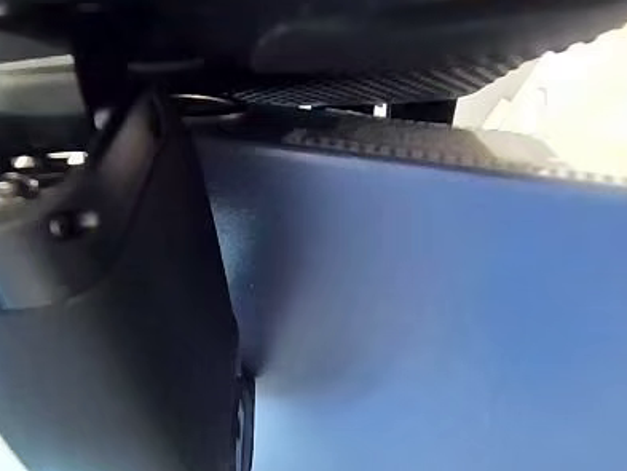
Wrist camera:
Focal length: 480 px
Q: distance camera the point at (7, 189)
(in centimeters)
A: 4.9 cm
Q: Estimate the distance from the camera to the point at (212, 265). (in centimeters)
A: 7.3 cm
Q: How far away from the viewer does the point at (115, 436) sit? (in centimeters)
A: 6.5 cm
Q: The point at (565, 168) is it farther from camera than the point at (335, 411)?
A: no
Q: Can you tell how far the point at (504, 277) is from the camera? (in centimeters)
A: 7.7 cm
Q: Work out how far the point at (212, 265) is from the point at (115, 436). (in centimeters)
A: 2.7 cm
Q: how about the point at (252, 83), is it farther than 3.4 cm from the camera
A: yes
